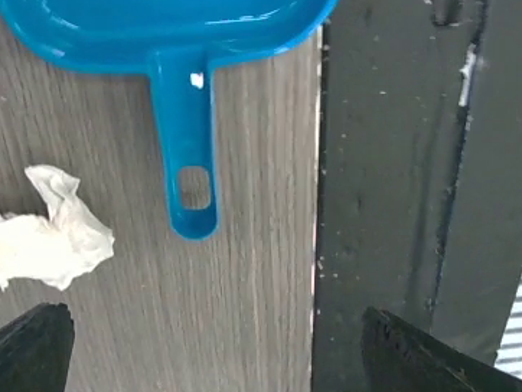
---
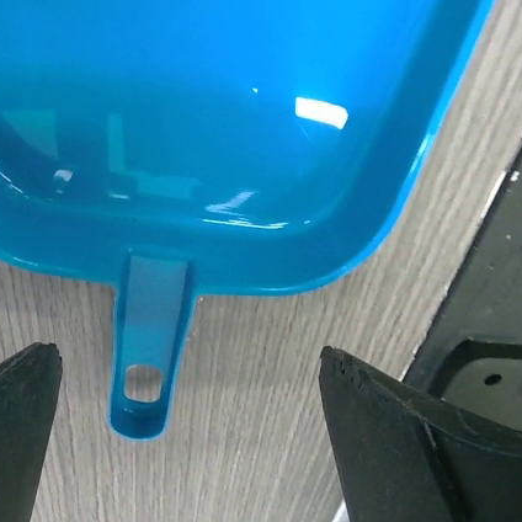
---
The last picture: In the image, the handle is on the left.
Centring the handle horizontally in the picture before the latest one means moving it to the right.
